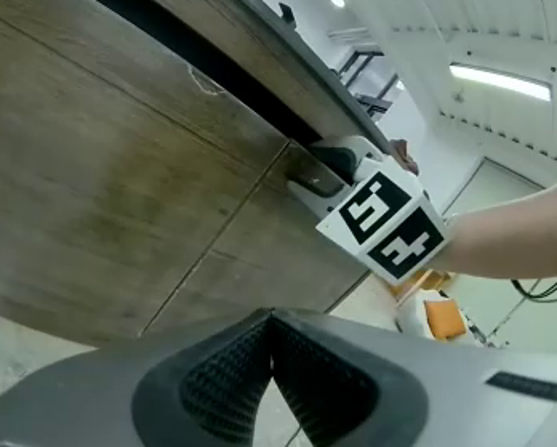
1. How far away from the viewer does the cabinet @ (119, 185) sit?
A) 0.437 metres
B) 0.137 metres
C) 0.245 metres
C
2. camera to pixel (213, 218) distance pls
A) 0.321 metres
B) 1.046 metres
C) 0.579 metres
A
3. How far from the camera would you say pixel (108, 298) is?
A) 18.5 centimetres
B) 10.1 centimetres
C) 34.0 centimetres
C
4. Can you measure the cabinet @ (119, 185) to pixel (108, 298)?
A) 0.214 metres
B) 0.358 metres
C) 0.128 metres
A
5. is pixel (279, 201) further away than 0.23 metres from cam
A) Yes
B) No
A
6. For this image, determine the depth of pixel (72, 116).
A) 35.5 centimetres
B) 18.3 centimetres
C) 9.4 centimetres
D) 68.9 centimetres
B
